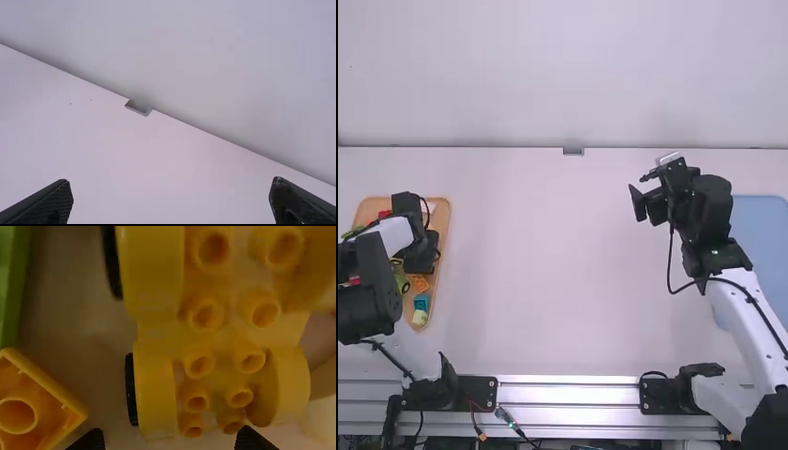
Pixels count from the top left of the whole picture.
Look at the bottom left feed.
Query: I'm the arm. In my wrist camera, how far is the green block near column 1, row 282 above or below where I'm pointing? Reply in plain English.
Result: Just 64 mm up.
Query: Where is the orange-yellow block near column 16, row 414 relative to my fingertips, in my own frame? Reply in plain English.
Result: Travel 51 mm to the left, 24 mm up and 13 mm back.
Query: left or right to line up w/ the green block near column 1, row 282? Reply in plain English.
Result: The answer is left.
